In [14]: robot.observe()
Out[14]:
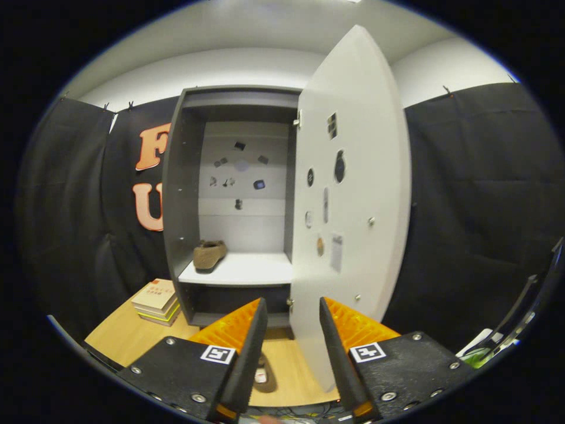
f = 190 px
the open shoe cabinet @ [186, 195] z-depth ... 0.54 m
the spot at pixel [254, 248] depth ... 0.73 m
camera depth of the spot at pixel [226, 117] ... 0.58 m
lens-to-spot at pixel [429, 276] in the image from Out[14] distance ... 0.77 m
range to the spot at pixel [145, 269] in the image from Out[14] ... 0.82 m
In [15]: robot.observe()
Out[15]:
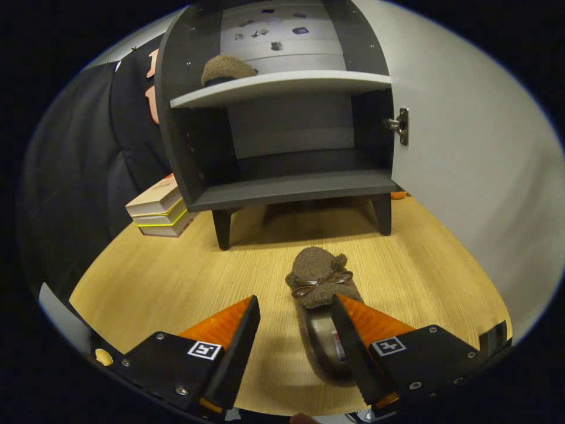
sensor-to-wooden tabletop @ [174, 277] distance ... 0.28 m
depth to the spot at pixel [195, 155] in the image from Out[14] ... 0.60 m
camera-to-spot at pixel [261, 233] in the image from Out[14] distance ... 0.73 m
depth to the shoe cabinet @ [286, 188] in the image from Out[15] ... 0.28 m
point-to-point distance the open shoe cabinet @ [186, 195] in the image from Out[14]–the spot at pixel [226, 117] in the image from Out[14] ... 0.34 m
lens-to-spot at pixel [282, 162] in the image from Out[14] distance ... 0.73 m
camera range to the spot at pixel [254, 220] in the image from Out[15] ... 0.41 m
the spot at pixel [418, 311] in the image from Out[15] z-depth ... 0.17 m
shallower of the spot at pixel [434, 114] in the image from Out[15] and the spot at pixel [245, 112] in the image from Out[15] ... The spot at pixel [434, 114] in the image from Out[15]
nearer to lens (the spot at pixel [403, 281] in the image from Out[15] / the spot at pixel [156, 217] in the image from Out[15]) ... The spot at pixel [403, 281] in the image from Out[15]
